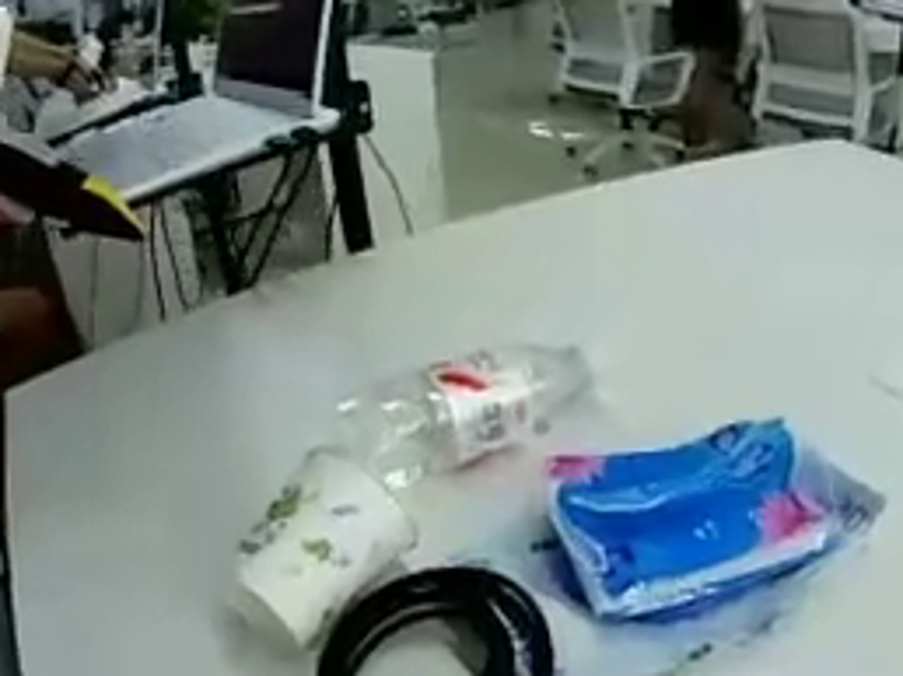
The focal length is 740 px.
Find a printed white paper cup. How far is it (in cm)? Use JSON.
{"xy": [337, 530], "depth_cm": 32.4}
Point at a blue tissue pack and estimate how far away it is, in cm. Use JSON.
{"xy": [670, 530], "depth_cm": 35.4}
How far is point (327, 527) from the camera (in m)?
0.32
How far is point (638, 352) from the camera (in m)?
0.54
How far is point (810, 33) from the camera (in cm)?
240.9
